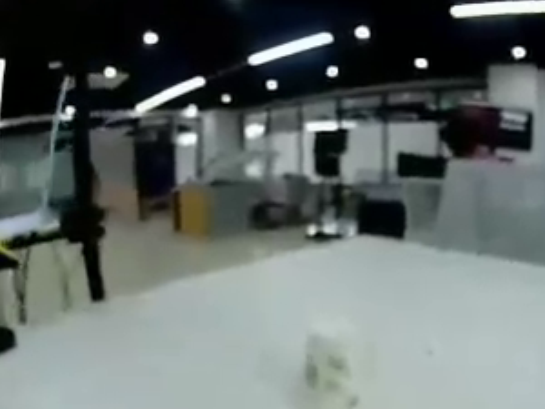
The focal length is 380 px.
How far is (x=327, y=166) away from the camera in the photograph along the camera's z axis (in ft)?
16.15

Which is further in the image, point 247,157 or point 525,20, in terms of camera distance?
point 247,157

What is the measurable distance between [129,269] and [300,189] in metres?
2.93

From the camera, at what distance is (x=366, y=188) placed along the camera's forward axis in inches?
206.82

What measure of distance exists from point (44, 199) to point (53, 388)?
338 millimetres

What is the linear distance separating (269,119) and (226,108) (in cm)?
72.9

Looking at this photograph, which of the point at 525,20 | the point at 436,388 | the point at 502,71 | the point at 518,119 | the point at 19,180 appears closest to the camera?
the point at 436,388

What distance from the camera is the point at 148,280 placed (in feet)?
11.51

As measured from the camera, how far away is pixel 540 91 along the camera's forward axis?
12.863ft

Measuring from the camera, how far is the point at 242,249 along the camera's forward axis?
4579 millimetres

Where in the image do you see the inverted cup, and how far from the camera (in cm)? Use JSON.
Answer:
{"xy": [331, 369], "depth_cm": 27.9}

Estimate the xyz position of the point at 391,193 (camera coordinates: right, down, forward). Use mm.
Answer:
(1494, -169, 4717)

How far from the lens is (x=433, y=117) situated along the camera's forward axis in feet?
17.29

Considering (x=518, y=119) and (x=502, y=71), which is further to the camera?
(x=502, y=71)

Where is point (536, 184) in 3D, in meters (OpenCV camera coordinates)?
(0.679, -0.086, 0.833)

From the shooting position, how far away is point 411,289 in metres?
0.64

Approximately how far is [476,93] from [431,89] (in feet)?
2.30

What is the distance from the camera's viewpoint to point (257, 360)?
41.0cm
